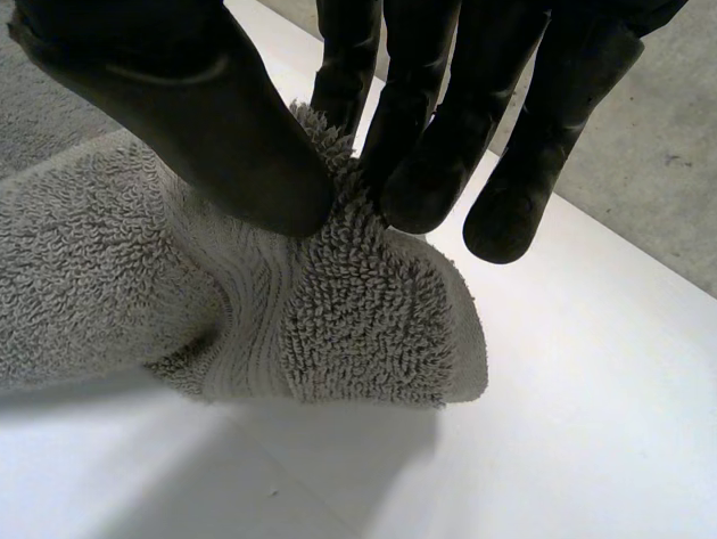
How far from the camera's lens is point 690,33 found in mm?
473

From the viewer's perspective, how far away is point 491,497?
206mm

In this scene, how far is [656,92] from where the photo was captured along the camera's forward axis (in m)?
0.506

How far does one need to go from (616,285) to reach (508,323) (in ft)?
0.665

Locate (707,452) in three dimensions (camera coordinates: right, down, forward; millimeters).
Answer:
(231, 122, 297)

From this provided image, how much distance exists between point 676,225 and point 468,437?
485 millimetres

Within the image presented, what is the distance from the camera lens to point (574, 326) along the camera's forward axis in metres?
0.346

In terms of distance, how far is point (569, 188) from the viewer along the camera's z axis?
0.590 m

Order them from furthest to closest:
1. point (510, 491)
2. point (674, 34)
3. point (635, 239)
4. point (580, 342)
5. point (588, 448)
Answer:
point (635, 239) → point (674, 34) → point (580, 342) → point (588, 448) → point (510, 491)

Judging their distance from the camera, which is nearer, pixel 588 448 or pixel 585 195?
pixel 588 448

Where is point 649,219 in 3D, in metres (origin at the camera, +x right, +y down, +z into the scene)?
(0.365, -0.063, 0.558)

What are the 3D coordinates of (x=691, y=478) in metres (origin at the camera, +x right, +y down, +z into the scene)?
(0.202, 0.126, 0.271)

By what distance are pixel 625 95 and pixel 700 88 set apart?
0.071 m

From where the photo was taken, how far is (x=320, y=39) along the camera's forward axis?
2.216 feet

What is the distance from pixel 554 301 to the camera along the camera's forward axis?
1.206ft

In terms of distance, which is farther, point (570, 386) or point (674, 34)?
point (674, 34)

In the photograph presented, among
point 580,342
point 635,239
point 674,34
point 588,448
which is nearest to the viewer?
point 588,448

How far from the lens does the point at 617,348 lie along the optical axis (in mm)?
345

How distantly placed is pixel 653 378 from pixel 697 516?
0.107 m

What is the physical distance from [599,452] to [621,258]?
34.3cm

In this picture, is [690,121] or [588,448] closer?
[588,448]

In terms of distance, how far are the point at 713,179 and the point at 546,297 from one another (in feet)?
1.039

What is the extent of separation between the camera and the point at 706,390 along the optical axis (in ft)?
1.172
